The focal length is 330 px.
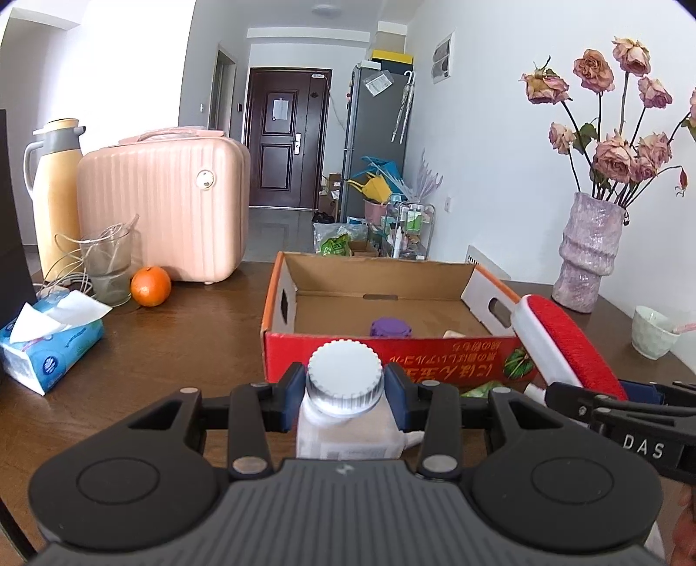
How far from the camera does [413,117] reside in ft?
8.51

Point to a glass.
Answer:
(109, 266)

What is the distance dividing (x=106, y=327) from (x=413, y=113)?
9.512 ft

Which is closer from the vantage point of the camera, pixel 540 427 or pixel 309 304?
pixel 540 427

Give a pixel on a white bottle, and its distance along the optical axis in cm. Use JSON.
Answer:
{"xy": [348, 427], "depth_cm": 22.9}

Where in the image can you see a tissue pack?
[48,340]

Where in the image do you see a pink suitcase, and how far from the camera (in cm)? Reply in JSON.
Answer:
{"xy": [161, 205], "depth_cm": 42.5}

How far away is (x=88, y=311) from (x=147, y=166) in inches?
9.27

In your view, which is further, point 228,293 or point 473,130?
point 473,130

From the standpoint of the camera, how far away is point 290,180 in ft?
14.90

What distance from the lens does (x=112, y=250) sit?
404mm

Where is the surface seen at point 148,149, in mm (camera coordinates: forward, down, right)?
(387, -209, -295)

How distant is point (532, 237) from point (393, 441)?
3.628 feet

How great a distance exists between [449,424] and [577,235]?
2.120ft

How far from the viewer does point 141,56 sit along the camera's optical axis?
179.6 centimetres

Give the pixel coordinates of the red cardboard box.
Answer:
(392,362)

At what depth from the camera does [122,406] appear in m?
0.25

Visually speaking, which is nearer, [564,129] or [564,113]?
[564,129]

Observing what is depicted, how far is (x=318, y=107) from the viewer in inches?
161.90

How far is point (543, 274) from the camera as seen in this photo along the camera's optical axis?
0.99 m

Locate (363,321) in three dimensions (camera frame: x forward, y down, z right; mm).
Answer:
(459, 44, 23)

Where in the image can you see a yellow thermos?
[55,192]

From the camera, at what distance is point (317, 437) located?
221 mm
